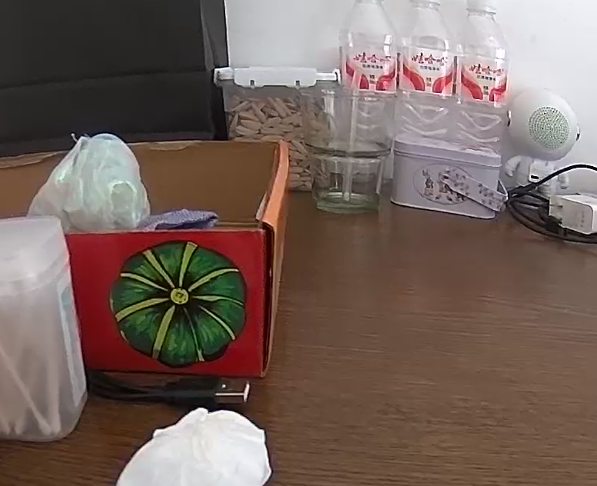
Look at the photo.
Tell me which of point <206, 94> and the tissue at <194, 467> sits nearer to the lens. The tissue at <194, 467>
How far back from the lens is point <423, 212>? Approximately 54.5 cm
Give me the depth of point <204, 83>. Approximately 54.8 cm
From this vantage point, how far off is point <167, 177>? Approximately 45.2 cm
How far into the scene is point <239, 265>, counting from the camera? Approximately 23.5 cm
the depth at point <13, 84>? Approximately 56.4 cm
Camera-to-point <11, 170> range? Approximately 44.7 cm
